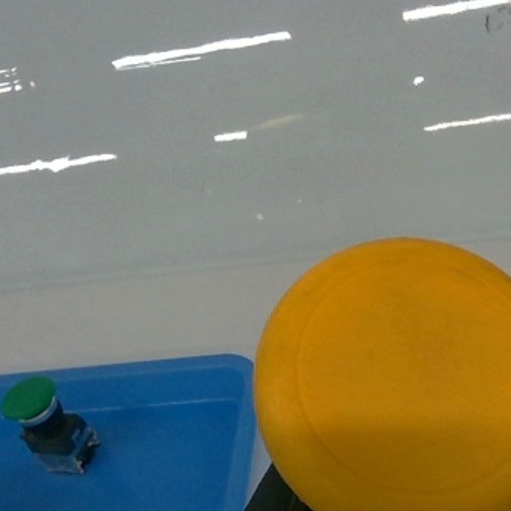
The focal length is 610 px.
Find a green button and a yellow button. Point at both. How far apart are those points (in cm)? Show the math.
Green button: at (29, 398), depth ≈ 41.7 cm
Yellow button: at (413, 387), depth ≈ 6.9 cm
Offset in the image plane ≈ 22.1 cm
Depth offset = 41.7 - 6.9 = 34.8 cm
Straight-line distance = √(offset in the image plane² + depth offset²) = √(22.1² + 34.8²) = 41.2 cm
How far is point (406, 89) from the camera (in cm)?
57.4
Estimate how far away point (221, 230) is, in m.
0.639
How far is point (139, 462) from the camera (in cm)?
45.2
